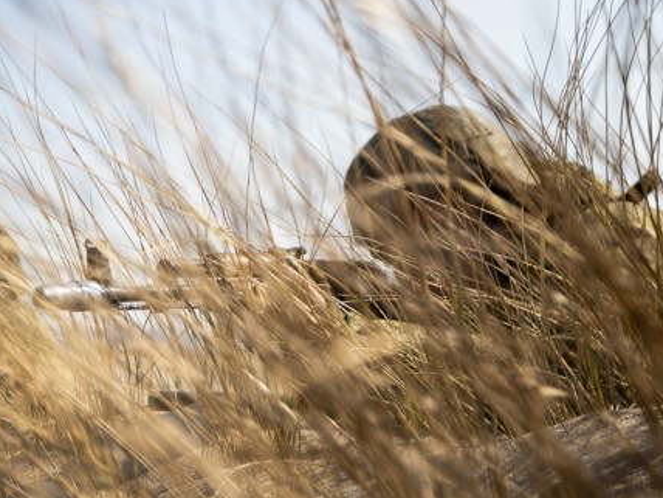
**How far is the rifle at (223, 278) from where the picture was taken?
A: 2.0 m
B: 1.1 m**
A

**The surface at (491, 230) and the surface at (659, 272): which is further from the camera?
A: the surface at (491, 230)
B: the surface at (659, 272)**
A

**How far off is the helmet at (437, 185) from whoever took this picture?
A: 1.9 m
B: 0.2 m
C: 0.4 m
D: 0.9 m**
A

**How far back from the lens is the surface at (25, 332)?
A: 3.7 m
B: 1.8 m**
B

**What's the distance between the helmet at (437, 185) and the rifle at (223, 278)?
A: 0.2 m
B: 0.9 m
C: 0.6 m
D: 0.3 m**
D

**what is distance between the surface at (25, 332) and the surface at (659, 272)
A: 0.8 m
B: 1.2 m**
A

